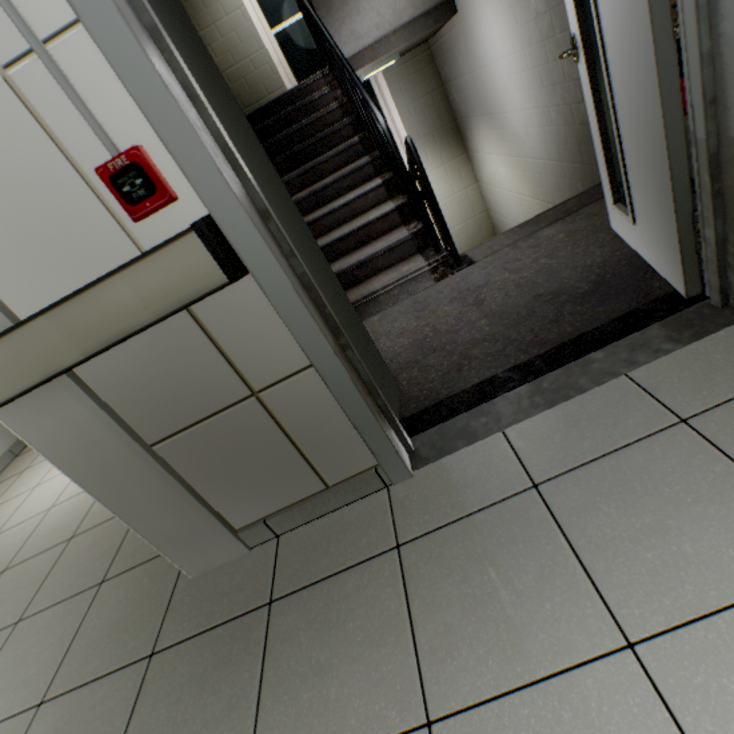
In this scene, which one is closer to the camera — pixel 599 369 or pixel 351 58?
pixel 599 369

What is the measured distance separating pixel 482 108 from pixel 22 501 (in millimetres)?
6278

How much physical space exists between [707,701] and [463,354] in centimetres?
156

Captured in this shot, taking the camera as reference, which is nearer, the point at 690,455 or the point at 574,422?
the point at 690,455

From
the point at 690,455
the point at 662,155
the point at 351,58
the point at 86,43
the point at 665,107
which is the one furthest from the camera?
the point at 351,58

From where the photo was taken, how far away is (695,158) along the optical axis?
1364 millimetres

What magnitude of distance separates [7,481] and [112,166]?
4404 mm

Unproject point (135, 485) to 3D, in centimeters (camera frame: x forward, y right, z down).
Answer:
(158, -82, 42)

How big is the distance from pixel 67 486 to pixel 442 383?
9.92 ft

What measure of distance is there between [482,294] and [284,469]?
1653mm

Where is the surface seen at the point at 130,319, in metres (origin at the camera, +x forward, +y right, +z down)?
(1.26, -0.68, -0.14)

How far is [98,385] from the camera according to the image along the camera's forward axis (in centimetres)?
141

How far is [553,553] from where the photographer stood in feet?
3.85

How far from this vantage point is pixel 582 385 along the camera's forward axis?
162 cm

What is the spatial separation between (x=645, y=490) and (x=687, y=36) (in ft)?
4.34

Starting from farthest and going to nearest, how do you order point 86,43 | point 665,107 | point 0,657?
point 0,657
point 665,107
point 86,43

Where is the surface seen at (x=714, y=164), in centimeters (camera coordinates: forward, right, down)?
(133, 113, -66)

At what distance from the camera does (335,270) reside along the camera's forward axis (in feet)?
10.9

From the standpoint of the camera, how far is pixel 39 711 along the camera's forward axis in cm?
165

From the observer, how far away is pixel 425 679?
109 centimetres

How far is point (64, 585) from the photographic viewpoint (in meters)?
2.26

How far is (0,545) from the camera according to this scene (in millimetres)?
3054

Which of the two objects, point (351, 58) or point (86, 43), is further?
point (351, 58)
